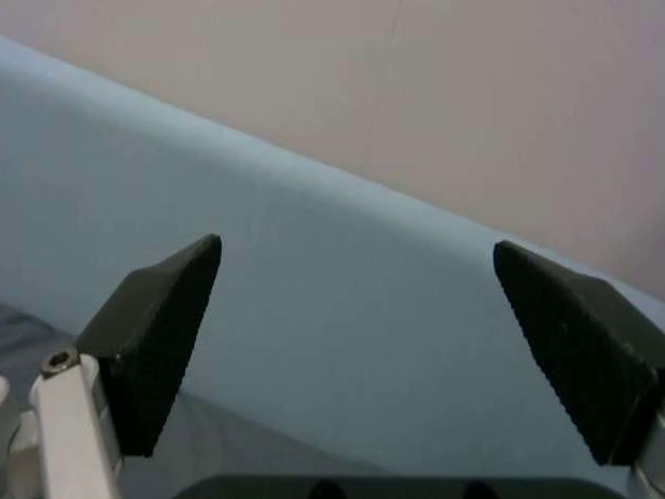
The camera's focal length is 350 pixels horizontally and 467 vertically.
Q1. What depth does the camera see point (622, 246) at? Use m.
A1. approximately 0.654 meters

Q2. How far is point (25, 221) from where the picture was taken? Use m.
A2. approximately 0.642 meters

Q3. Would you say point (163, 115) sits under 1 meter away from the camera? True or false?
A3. true

